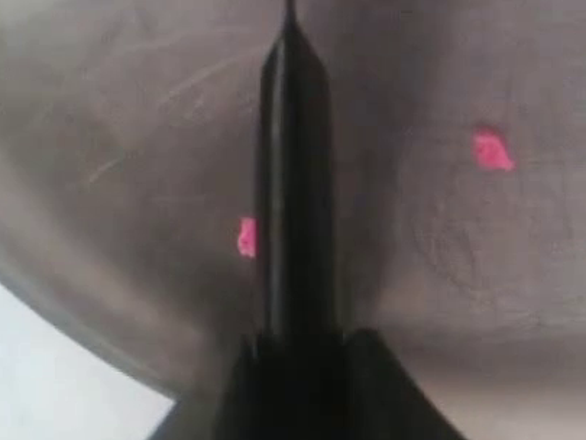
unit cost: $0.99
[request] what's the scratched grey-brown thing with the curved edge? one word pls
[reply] Plate
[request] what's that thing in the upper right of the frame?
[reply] It's a small, bright pink scrap of something.
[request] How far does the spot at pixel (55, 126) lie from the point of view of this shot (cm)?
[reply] ~13.9 centimeters.
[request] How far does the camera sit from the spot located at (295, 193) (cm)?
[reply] ~11.8 centimeters.
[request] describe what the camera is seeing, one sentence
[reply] A long black pointed tool or gripper part reaches over a scratched grey-brown plate with two small bright pink bits on it.
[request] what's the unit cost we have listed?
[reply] The unit cost is $0.99.
